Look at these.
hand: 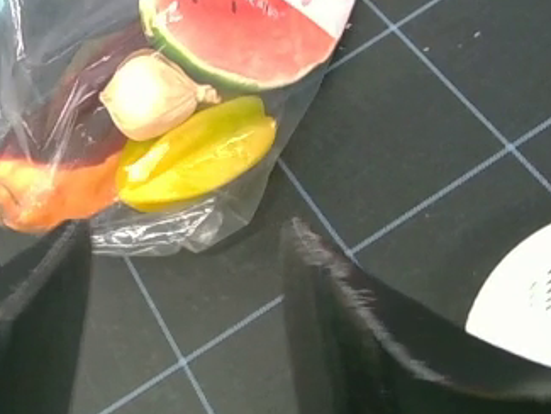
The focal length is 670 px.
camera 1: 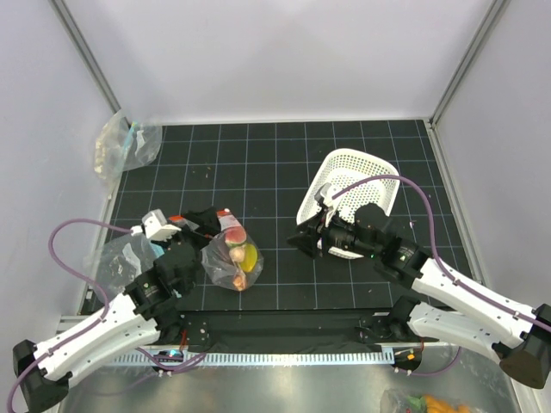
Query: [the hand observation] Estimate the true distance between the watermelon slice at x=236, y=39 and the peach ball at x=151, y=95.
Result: 2.3 inches
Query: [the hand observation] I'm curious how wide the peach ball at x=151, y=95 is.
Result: Maybe 1.7 inches.
